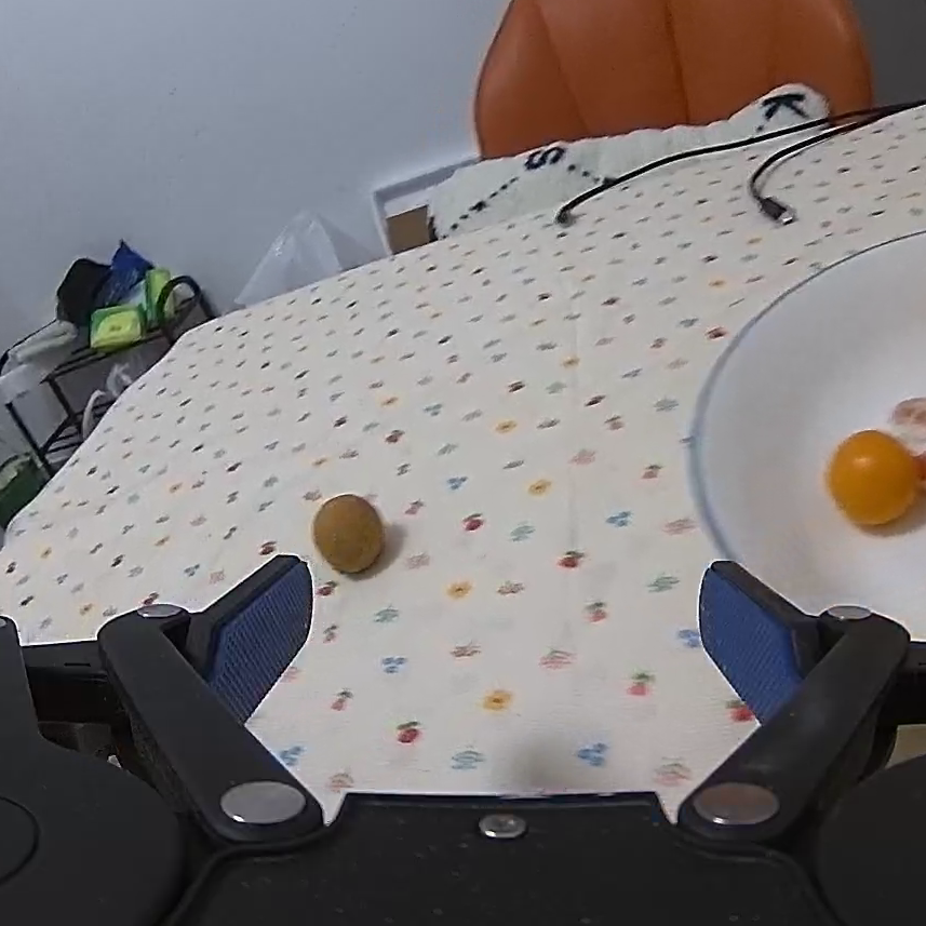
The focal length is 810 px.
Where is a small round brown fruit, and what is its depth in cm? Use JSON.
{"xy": [349, 529], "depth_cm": 26.6}
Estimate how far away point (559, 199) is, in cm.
84.3
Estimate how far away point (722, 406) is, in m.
0.218
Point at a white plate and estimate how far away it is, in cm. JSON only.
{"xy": [896, 324], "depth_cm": 24.6}
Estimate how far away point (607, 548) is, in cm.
24.1
